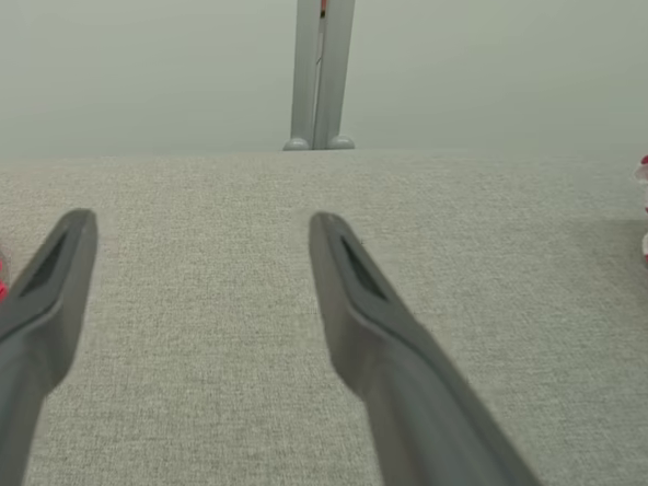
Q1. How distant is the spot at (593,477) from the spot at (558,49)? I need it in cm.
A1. 72.5 cm

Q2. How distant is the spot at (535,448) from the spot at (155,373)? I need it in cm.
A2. 16.1 cm

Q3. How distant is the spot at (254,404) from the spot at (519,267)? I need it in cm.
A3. 18.0 cm

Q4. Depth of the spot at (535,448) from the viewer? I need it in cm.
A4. 24.6 cm

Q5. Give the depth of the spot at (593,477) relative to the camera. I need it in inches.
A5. 9.4 in

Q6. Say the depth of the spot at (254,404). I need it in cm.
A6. 24.1 cm

